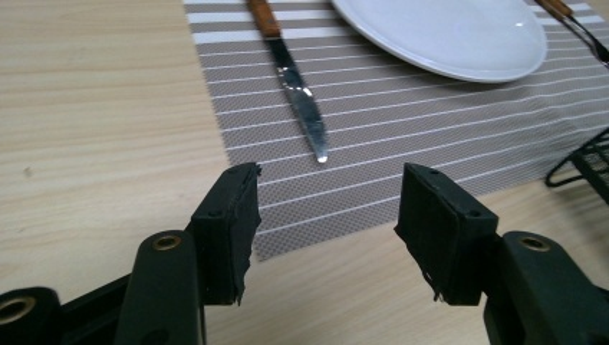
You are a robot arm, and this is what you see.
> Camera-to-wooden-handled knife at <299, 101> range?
Around 19 centimetres
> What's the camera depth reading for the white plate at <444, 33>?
Around 27 centimetres
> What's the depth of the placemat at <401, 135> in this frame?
Around 20 centimetres
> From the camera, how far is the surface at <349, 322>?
Around 14 centimetres
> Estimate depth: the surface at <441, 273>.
Around 8 centimetres
